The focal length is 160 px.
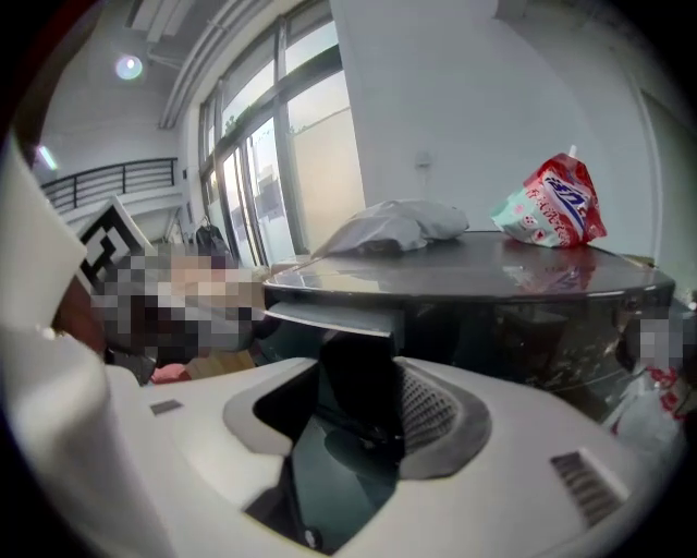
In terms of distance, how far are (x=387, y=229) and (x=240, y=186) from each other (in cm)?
263.2

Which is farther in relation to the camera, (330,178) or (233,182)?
(233,182)

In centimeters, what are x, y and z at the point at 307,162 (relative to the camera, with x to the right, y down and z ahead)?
(-48.0, -114.3, 140.5)

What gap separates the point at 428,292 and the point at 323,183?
63.37 inches

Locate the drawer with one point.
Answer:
[359,383]

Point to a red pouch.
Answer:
[550,208]

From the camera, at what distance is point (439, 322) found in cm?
11.1

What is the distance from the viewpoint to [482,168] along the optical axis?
2.098ft

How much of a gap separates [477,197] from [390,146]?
57.0 cm

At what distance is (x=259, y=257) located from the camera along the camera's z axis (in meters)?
2.136

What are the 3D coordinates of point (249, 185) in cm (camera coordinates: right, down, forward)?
(-142.4, -123.5, 181.3)

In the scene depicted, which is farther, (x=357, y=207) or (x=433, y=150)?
(x=357, y=207)

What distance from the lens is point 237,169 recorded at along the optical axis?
1805 millimetres

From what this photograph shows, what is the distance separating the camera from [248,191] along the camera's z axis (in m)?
1.830

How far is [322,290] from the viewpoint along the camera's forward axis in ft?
0.523

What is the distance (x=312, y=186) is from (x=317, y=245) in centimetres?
60.0

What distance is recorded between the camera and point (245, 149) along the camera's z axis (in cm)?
166.2

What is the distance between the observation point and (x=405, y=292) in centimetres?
12.4

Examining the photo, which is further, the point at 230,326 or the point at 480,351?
the point at 230,326
